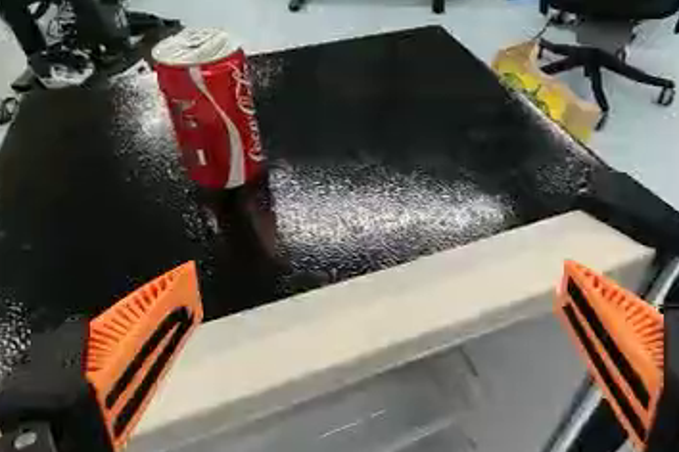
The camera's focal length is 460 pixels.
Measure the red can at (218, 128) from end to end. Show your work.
True size ~ 11.2 cm
Edge pixels: (190, 30), (235, 186)
Size in pixels = sqrt((235 - 190)**2 + (186 - 30)**2) = 162 px
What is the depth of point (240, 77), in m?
0.304
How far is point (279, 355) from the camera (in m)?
0.242
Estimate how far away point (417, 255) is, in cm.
29.5
